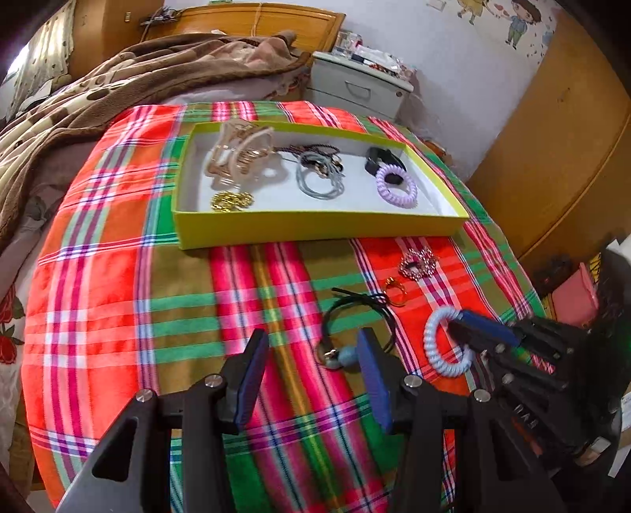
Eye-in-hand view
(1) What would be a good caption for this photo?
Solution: Two black grippers reach toward hair ties and trinkets on a colourful plaid cloth in a bedroom.
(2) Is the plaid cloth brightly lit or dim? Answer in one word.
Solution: Bright
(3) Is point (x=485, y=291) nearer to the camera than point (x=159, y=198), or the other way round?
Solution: point (x=159, y=198)
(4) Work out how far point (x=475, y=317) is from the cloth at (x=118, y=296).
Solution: 254 mm
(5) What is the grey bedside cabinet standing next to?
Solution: The grey cabinet is standing next to the bed.
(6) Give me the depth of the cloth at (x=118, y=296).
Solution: 118 mm
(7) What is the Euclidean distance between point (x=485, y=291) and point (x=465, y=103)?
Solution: 1330 mm
